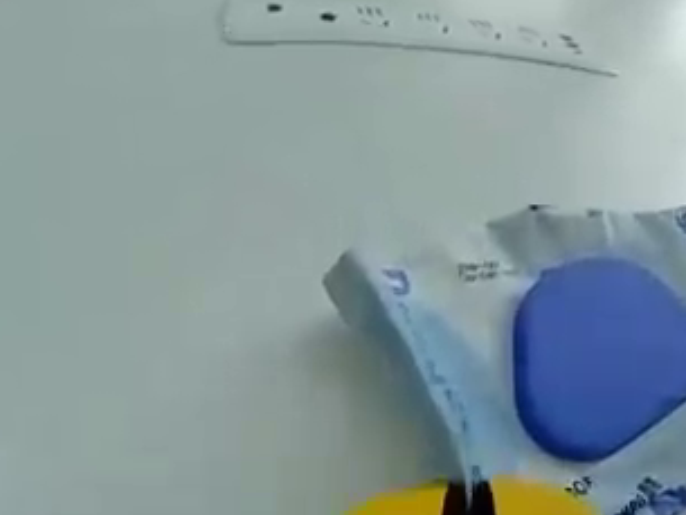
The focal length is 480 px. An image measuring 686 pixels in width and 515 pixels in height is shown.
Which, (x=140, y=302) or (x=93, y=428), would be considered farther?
(x=140, y=302)

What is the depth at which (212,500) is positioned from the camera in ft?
0.384

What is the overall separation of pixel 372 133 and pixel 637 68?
295 mm

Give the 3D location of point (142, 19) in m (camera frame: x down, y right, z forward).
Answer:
(-0.134, -0.125, 0.232)

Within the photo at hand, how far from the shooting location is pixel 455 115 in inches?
8.98

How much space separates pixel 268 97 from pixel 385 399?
144 millimetres

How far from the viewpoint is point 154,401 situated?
0.425 ft

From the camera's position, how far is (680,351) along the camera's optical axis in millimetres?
155

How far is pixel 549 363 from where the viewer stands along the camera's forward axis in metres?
0.143

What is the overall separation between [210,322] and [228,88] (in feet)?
0.381

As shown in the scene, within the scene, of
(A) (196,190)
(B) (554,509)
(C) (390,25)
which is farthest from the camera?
(C) (390,25)

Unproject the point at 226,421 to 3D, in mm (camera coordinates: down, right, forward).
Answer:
(47, -36, 131)

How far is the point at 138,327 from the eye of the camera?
0.464ft

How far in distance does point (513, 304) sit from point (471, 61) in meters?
0.173

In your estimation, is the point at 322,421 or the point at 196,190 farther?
the point at 196,190

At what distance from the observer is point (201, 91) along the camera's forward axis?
205mm

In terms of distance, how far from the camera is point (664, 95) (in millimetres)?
319

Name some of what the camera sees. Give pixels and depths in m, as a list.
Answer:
- white table [75,232]: 0.155 m
